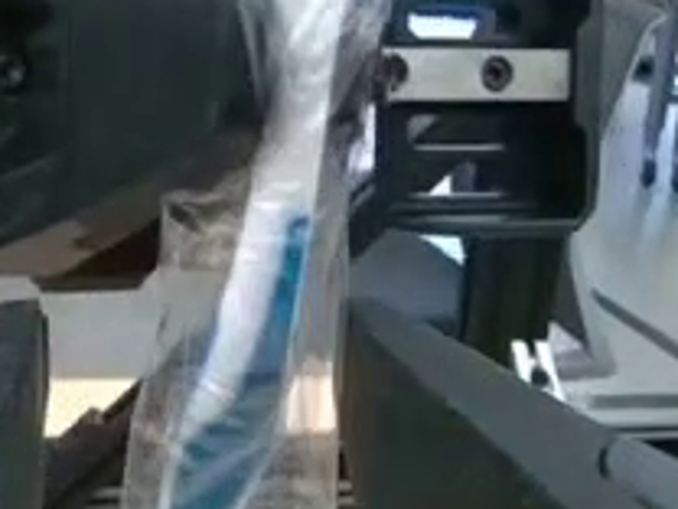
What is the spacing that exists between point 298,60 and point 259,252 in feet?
0.06

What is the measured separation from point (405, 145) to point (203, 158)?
0.322ft

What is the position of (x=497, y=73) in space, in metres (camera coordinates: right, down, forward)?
(0.027, -0.032, 0.196)

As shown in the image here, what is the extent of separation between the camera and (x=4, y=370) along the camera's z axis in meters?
0.08

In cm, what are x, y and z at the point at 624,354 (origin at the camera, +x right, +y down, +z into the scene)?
(73.5, 25.7, 313.3)

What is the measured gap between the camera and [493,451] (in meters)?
0.08

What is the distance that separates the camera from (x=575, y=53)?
7.78 inches

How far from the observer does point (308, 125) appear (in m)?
0.10

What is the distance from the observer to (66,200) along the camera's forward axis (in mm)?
122

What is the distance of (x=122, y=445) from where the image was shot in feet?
1.63

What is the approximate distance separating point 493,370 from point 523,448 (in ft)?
0.05

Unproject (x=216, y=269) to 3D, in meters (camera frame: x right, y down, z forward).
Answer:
(-0.013, 0.001, 0.108)

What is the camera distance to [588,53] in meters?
0.20

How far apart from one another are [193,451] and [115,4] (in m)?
0.05

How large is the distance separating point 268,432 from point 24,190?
0.147 ft

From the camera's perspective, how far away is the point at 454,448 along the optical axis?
8.4 cm

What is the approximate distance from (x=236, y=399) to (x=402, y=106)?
0.10 m

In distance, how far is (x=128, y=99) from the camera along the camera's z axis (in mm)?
110
